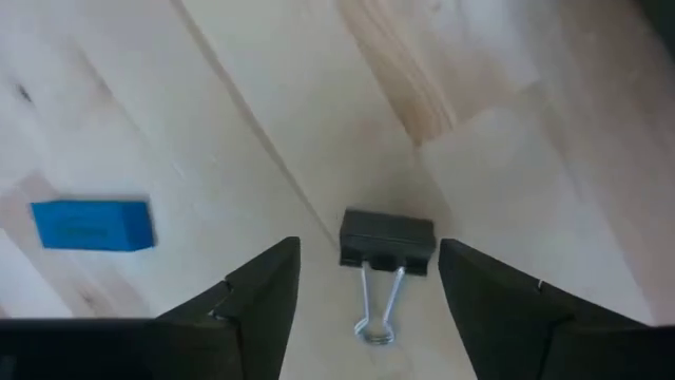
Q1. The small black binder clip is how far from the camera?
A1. 11.7 centimeters

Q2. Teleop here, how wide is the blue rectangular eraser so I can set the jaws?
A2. 2.1 centimeters

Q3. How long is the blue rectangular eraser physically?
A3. 5.1 centimeters

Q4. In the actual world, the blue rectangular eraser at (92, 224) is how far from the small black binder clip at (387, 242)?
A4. 12.2 centimeters

